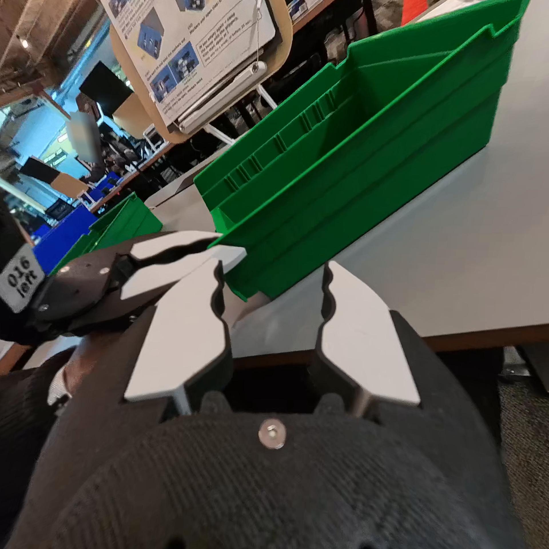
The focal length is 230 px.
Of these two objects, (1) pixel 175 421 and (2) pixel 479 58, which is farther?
(2) pixel 479 58

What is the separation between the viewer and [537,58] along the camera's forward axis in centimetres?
25.4

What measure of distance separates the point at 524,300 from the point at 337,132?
0.315 meters

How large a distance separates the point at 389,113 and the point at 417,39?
140 mm

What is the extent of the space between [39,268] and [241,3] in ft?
1.610

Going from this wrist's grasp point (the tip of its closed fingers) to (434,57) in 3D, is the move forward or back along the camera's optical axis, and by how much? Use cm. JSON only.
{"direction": "forward", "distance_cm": 7.1}

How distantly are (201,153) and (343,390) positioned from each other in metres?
2.235

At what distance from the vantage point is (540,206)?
6.61 inches

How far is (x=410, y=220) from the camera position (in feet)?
0.725

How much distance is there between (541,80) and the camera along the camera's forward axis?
0.233 m

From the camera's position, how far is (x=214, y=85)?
437 mm

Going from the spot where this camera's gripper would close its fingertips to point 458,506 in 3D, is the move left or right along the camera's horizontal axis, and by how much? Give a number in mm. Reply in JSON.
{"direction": "right", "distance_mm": 33}

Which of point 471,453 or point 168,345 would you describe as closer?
point 471,453

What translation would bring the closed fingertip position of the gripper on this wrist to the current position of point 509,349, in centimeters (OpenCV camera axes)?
(66.3, 21.9, 50.5)

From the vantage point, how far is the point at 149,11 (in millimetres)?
418

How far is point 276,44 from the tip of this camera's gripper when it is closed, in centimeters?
45.1

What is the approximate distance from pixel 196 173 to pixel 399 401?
888 mm

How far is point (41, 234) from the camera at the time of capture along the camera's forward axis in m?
3.661

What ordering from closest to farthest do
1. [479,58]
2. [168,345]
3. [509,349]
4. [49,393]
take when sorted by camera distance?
[168,345] < [479,58] < [49,393] < [509,349]

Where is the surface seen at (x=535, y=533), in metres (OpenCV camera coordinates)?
(0.539, 0.534, 0.474)

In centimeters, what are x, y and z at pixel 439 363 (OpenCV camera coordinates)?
(5.1, 2.8, 7.2)

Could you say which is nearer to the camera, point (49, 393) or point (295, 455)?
point (295, 455)

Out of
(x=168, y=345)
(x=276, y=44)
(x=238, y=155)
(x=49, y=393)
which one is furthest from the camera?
(x=276, y=44)

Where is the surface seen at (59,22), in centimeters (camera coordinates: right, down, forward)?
(-433.9, -510.3, 465.8)

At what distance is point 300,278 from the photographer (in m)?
0.245

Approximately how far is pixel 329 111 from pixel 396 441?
0.396 metres

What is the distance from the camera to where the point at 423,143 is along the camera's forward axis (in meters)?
0.191
